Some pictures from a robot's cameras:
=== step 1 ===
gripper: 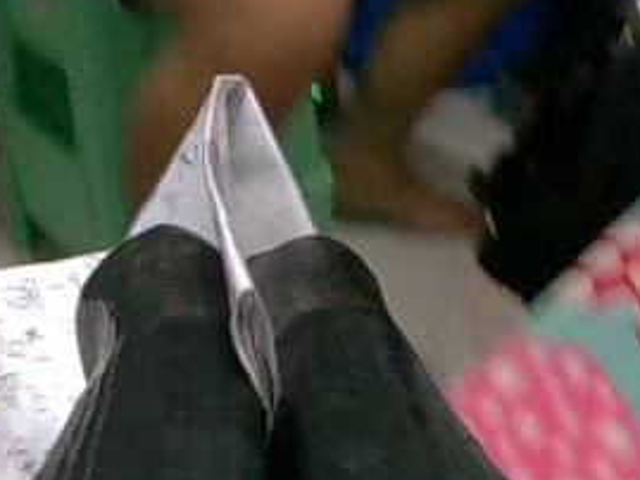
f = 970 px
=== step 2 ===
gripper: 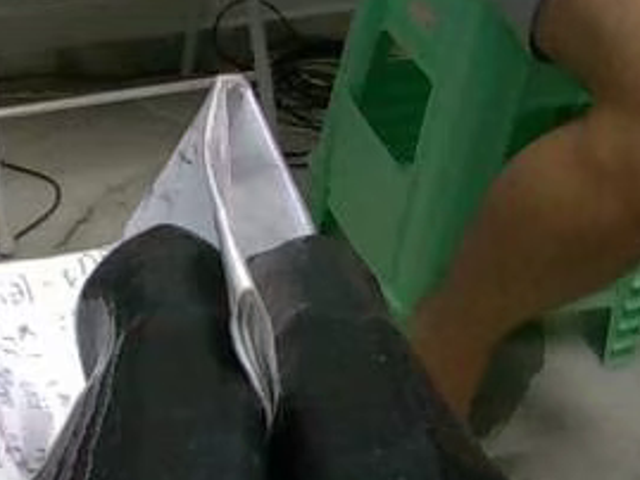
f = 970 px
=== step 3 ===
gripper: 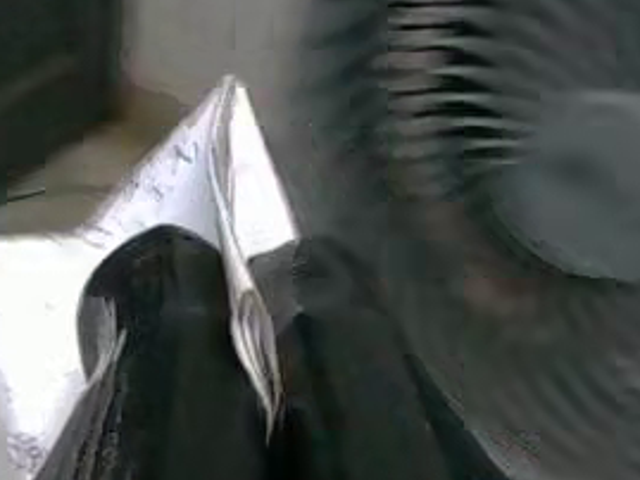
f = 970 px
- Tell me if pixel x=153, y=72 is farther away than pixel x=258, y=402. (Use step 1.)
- Yep
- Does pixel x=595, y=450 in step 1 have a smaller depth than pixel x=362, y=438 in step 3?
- Nope
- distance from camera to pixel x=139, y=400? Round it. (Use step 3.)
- Roughly 0.07 metres
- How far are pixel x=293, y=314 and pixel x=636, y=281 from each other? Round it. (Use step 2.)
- Roughly 1.09 metres
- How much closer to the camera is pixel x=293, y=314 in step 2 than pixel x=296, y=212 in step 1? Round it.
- 0.02 metres
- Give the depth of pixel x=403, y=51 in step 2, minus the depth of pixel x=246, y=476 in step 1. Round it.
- 1.01 metres
